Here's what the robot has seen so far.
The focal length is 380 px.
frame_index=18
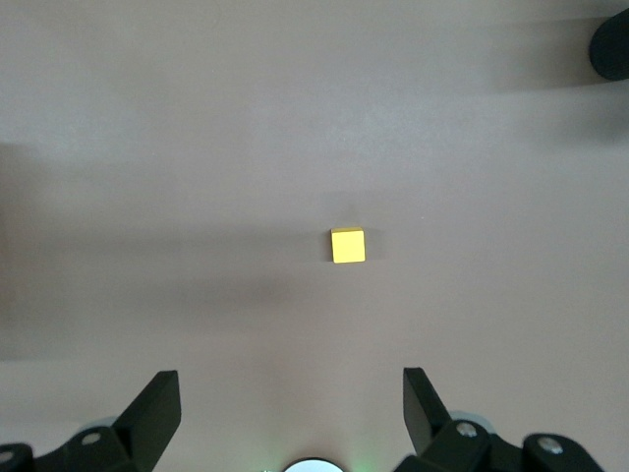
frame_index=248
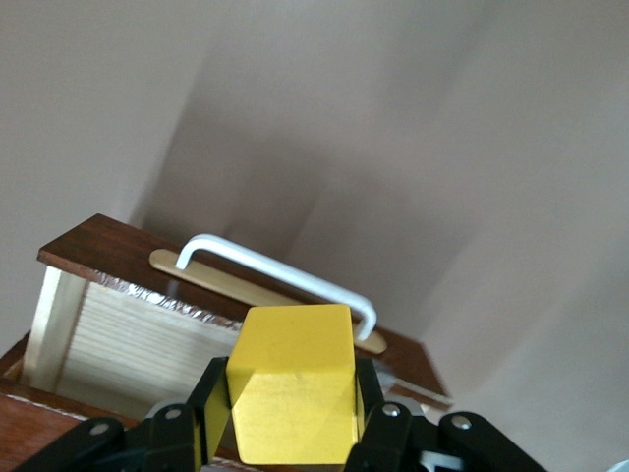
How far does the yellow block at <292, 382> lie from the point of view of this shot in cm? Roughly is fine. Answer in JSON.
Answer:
{"value_cm": 14}
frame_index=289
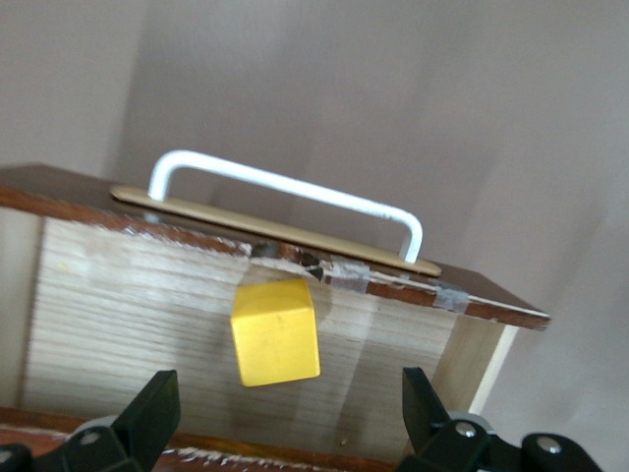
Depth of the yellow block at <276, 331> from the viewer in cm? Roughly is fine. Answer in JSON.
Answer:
{"value_cm": 22}
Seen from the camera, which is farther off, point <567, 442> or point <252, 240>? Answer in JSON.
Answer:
{"value": "point <252, 240>"}
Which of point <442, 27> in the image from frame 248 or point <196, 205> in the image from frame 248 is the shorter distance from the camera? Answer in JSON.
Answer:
{"value": "point <442, 27> in the image from frame 248"}
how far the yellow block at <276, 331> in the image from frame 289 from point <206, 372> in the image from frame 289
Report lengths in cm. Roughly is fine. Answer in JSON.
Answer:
{"value_cm": 9}
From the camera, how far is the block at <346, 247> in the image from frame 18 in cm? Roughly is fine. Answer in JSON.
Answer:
{"value_cm": 60}
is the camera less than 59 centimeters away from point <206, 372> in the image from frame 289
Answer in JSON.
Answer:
{"value": true}
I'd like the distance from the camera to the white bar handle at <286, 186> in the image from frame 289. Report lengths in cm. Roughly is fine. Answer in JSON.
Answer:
{"value_cm": 22}
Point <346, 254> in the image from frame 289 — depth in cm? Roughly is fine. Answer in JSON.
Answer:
{"value_cm": 22}
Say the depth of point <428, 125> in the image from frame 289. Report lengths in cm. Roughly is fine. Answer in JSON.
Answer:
{"value_cm": 37}
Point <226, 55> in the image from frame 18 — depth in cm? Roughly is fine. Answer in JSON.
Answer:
{"value_cm": 60}
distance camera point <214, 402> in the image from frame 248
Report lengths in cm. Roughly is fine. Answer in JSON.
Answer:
{"value_cm": 13}
